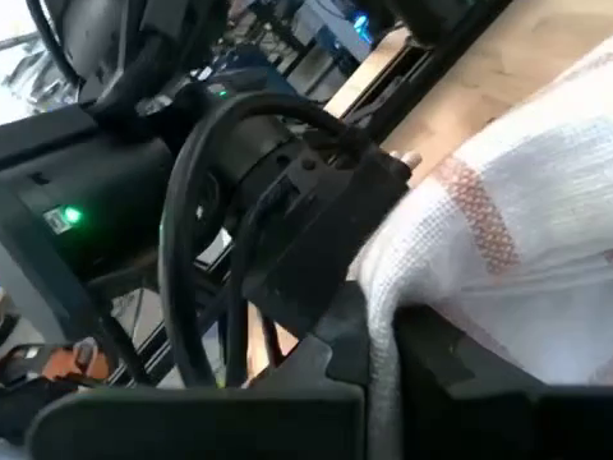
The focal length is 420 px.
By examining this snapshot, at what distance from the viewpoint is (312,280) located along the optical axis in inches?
4.90

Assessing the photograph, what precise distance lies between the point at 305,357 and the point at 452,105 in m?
0.324

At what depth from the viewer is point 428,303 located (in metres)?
0.086

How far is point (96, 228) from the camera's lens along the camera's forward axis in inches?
5.65

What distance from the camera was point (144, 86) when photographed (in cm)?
15.9

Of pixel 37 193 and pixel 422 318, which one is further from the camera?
pixel 37 193

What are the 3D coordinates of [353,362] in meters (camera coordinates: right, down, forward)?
(0.007, 0.020, 0.063)

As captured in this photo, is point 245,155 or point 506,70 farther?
point 506,70

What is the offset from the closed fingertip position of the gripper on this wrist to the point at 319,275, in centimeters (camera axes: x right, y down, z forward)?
(-1.5, -0.5, 1.6)

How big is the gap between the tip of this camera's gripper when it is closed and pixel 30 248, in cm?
10.5

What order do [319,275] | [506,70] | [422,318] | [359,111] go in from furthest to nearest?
[359,111], [506,70], [319,275], [422,318]

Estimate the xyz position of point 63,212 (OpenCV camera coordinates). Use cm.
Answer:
(-7.7, -0.5, 13.7)

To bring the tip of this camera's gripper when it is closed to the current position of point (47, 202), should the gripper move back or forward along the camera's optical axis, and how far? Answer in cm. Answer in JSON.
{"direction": "forward", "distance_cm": 2.8}

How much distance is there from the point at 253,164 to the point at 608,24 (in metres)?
0.256

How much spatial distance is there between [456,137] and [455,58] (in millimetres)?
103

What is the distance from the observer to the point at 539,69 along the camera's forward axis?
280mm

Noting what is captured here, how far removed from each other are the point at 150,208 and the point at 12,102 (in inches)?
126.94

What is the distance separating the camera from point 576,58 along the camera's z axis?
25.9cm

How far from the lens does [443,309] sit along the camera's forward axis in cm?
9.4

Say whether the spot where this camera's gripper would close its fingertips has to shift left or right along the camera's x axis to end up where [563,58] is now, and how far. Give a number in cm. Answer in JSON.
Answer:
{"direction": "right", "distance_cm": 15.6}

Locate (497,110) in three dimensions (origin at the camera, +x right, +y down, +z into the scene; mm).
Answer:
(139, -87, 293)

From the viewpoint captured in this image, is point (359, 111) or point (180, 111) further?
point (359, 111)

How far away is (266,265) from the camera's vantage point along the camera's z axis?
0.417 feet

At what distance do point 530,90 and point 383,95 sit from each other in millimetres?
141

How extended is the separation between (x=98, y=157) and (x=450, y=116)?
0.272 m

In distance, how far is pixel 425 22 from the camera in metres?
0.364

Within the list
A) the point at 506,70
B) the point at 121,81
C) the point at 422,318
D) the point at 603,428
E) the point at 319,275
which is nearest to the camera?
the point at 603,428
